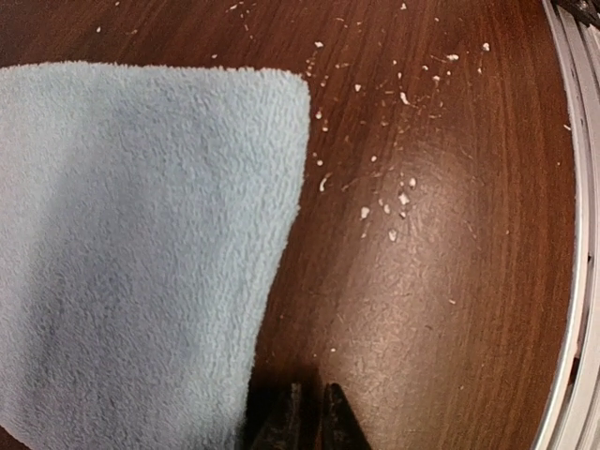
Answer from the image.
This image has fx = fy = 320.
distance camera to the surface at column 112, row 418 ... 7.8 cm
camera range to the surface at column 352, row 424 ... 6.8 cm
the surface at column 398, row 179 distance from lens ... 11.8 cm
